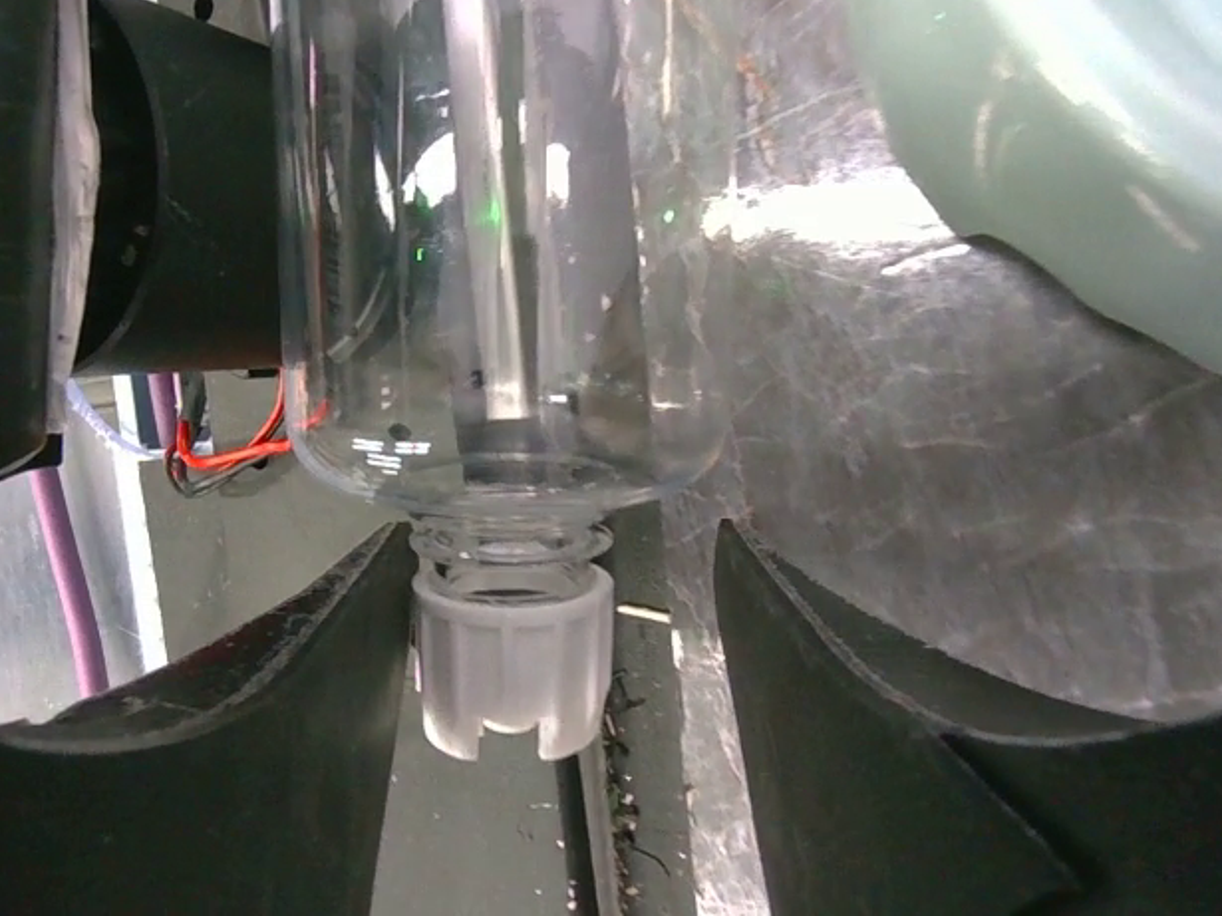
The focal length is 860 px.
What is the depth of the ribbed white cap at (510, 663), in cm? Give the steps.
Real span ≈ 2.9 cm
Endpoints: (420, 663), (610, 663)
Apparent span = 610 − 420 = 190 px
Distance = focal length × real span / apparent span = 860 × 2.9 / 190 = 13.1 cm
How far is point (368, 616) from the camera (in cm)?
11.1
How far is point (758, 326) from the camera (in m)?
0.151
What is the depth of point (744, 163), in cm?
14.9
